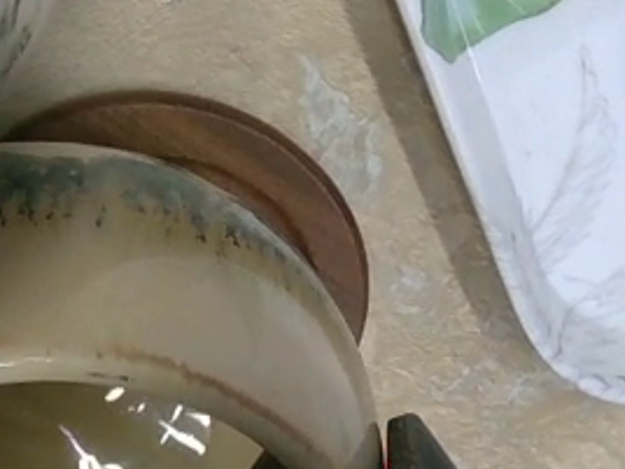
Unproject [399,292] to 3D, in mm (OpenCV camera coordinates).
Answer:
(20, 13, 207)

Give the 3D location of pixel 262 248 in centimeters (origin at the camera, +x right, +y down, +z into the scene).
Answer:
(-0.7, 0.2, 13.1)

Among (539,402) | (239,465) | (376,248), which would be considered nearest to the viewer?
(239,465)

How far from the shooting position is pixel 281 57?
0.601 ft

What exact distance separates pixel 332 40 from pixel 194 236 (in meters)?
0.076

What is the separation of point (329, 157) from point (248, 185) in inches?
0.73

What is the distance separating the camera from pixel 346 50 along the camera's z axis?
18.4 cm

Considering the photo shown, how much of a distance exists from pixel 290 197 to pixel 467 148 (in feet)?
0.121

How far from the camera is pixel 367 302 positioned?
7.93 inches

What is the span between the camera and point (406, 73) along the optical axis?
0.617 feet

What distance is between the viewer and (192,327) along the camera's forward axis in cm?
10.8

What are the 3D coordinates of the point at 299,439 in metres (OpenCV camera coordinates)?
(-0.002, 0.025, 0.109)

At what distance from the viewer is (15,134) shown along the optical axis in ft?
0.585

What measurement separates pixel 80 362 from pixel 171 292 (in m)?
0.016

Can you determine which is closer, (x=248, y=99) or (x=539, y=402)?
(x=248, y=99)

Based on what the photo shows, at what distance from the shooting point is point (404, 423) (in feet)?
0.444

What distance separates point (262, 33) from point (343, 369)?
3.04 inches

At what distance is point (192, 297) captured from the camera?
112mm

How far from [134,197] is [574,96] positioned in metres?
0.106

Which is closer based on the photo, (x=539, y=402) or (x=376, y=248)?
(x=376, y=248)

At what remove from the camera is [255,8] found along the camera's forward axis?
7.05 inches

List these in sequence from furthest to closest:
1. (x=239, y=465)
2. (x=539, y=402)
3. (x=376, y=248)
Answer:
(x=539, y=402), (x=376, y=248), (x=239, y=465)
